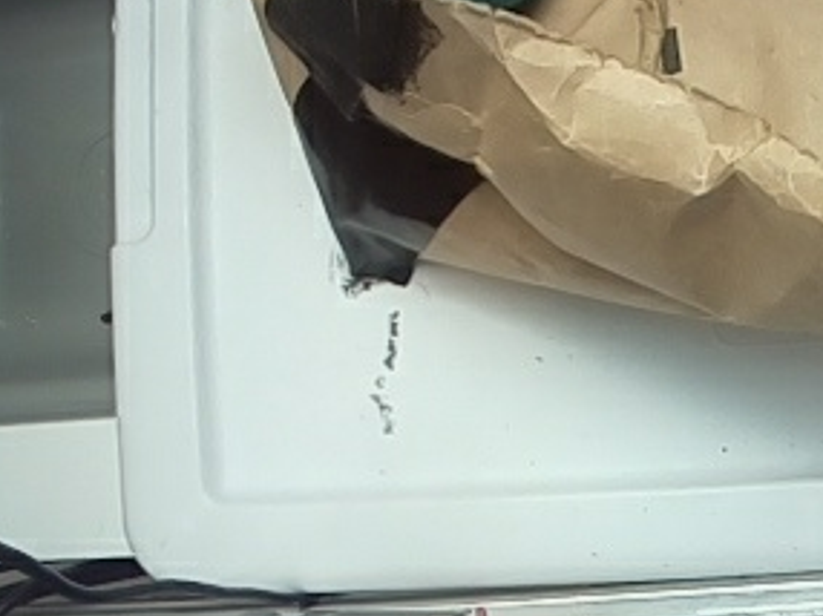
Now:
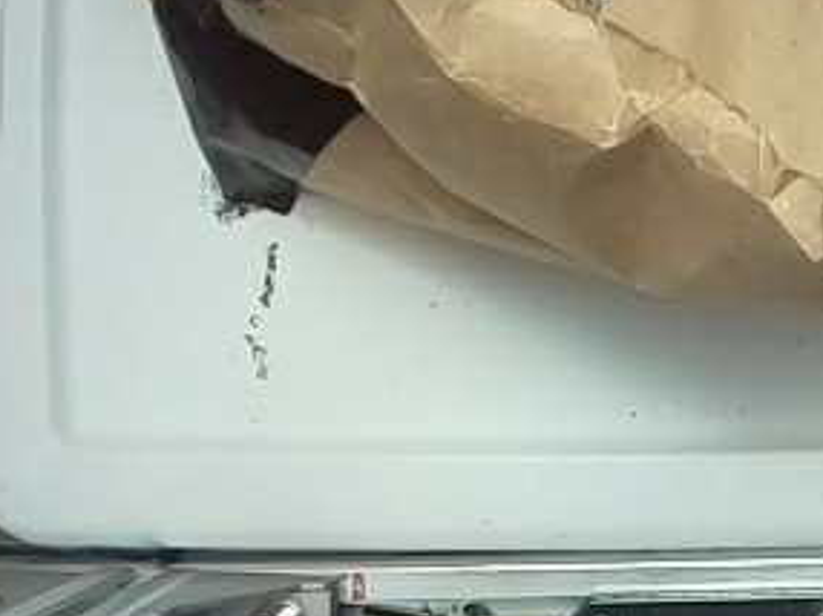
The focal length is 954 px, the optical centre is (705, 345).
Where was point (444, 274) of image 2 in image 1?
[548, 330]
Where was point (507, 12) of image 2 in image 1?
[610, 88]
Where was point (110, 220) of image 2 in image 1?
[251, 299]
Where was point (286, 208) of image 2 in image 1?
[404, 280]
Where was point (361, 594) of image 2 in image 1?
out of view
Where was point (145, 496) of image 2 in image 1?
[287, 544]
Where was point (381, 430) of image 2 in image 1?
[497, 474]
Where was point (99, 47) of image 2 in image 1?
[236, 148]
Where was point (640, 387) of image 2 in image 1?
[729, 422]
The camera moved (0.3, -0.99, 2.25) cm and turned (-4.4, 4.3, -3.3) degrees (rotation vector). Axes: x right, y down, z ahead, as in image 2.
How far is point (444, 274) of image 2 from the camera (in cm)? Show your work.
In image 1: (548, 330)
Lens distortion: small
Corrected for the turn = (548, 330) rotated by (4.4, -4.3, 3.3) degrees = (476, 244)
Disparity in x = 476 - 444 = 32 px
Pixels from centre = 476 - 705 = -229 px
Depth = (focal length * move right - pixels from centre * move ahead) / disparity = (954 * 0.3 - (-229) * 2.25) / 32 = (286.2 - (-515.25)) / 32 = 801.45 / 32 = 25.0 cm
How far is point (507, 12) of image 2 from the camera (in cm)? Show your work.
In image 1: (610, 88)
Lens distortion: small
Corrected for the turn = (610, 88) rotated by (4.4, -4.3, 3.3) degrees = (551, -3)
Disparity in x = 551 - 507 = 44 px
Pixels from centre = 551 - 705 = -154 px
Depth = (focal length * move right - pixels from centre * move ahead) / disparity = (954 * 0.3 - (-154) * 2.25) / 44 = (286.2 - (-346.5)) / 44 = 632.7 / 44 = 14.4 cm
